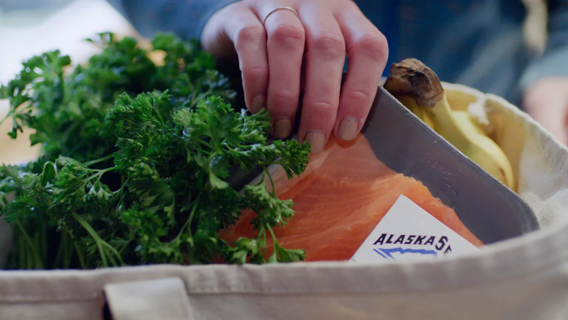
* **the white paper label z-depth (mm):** 280
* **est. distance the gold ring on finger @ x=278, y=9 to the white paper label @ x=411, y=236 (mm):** 159
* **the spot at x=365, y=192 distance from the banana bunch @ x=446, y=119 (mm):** 81
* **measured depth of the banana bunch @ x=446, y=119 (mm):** 338
